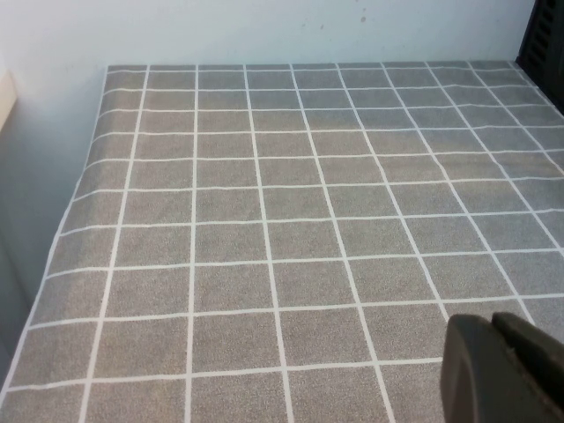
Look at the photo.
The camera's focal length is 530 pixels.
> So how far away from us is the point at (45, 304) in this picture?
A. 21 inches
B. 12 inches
B.
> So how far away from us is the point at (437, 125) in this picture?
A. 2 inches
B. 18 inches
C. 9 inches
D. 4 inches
B.
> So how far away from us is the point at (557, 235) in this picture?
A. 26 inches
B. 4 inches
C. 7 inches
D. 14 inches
D.
